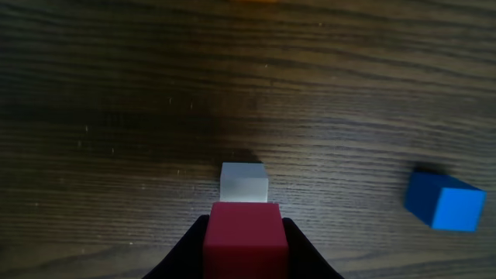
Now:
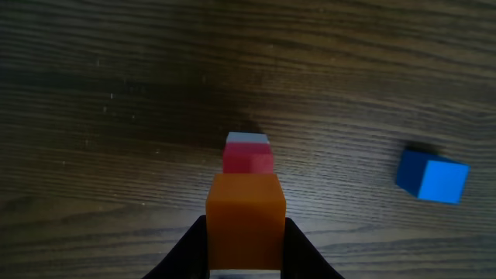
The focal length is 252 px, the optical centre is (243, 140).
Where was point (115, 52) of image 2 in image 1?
[87, 79]
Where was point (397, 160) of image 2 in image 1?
[405, 182]
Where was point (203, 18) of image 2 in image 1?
[187, 38]
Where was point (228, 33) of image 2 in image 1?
[216, 53]
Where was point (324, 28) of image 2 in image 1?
[323, 44]
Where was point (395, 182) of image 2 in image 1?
[404, 206]
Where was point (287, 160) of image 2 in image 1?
[287, 189]
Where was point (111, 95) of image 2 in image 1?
[86, 128]
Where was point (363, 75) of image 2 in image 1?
[367, 94]
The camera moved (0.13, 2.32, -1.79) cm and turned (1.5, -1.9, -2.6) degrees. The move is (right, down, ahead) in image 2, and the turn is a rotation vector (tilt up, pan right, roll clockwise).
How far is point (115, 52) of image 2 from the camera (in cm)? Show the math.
Same point in image 1: (87, 79)
Lens distortion: small
Without the rotation = (87, 79) rotated by (-1.5, 1.9, 2.6) degrees = (102, 80)
Disparity in y = 80 - 52 = 28 px
Pixels from centre = 80 - 140 = -60 px
Depth = (focal length * move down - pixels from centre * move ahead) / disparity = (252 * 2.32 - (-60) * (-1.79)) / 28 = (584.64 - 107.4) / 28 = 477.24 / 28 = 17.0 cm
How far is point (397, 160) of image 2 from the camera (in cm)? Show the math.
Same point in image 1: (405, 182)
Lens distortion: small
Without the rotation = (405, 182) rotated by (-1.5, 1.9, 2.6) degrees = (416, 198)
Disparity in y = 198 - 160 = 38 px
Pixels from centre = 198 - 140 = 58 px
Depth = (focal length * move down - pixels from centre * move ahead) / disparity = (252 * 2.32 - 58 * (-1.79)) / 38 = (584.64 - (-103.82)) / 38 = 688.46 / 38 = 18.1 cm
